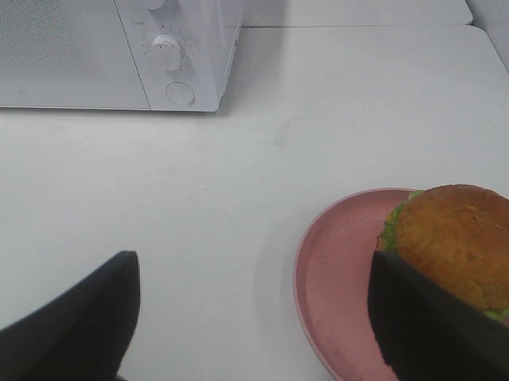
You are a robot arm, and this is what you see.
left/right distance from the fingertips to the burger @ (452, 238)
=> 14.3 cm to the right
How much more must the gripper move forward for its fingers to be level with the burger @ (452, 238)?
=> about 14.5 cm
